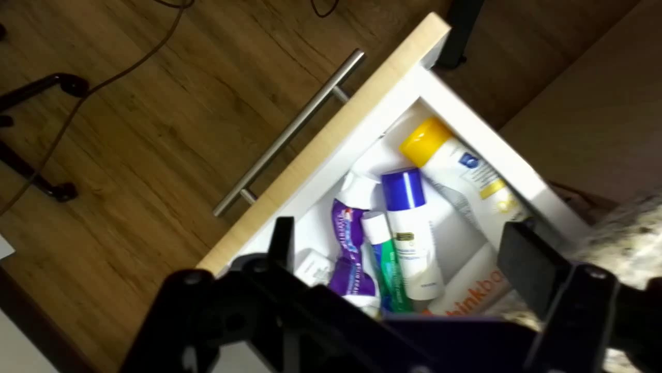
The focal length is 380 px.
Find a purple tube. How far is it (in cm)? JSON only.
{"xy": [351, 248], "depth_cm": 37.2}
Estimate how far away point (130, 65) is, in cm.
124.4
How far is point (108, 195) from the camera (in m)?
1.337
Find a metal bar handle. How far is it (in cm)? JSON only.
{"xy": [291, 132], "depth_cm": 33.3}
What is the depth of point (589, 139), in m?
0.417
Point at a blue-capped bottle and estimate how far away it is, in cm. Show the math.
Location: (411, 243)
Edge pixels: (399, 172), (426, 303)
Apparent size = √((426 - 399)² + (303 - 172)²) = 134 px
Physical size ≈ 12.7 cm
Depth = focal length · physical size / apparent size = 380 · 12.7 / 134 = 36.0 cm
